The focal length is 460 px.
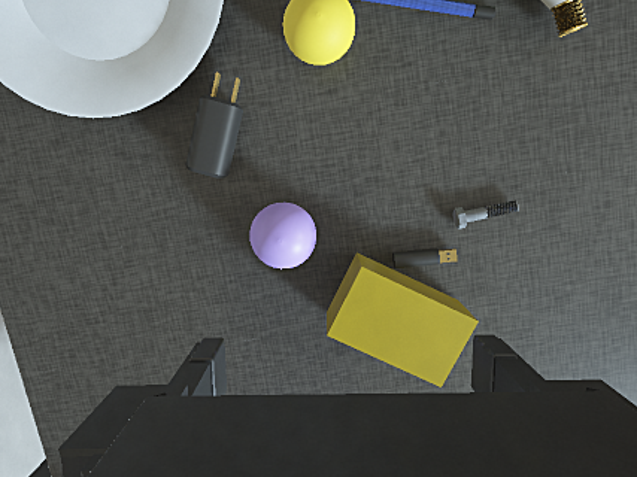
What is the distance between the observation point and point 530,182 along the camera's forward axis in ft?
1.025

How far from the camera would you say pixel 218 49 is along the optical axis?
0.301m

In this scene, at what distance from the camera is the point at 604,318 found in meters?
0.327

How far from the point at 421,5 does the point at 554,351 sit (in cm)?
25.2

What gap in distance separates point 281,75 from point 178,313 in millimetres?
179

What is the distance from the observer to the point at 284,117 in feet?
1.009

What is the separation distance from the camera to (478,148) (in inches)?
12.17

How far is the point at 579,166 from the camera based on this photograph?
310 mm

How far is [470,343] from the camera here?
0.331 m

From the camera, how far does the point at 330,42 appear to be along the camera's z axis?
10.41 inches

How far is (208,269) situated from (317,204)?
0.089m

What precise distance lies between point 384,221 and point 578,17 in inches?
6.49

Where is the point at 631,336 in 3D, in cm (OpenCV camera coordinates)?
(22.3, 7.0, 32.9)

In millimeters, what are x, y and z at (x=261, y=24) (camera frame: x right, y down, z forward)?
(-36, -136, 299)

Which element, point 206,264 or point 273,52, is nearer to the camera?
point 273,52

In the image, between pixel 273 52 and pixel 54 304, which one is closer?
pixel 273 52

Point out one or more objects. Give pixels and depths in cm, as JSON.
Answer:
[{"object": "block", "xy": [399, 321], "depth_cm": 28.2}, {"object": "plug", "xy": [422, 257], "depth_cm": 30.8}, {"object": "bolt", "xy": [482, 213], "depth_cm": 30.6}, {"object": "ball", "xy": [282, 236], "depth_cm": 27.7}]
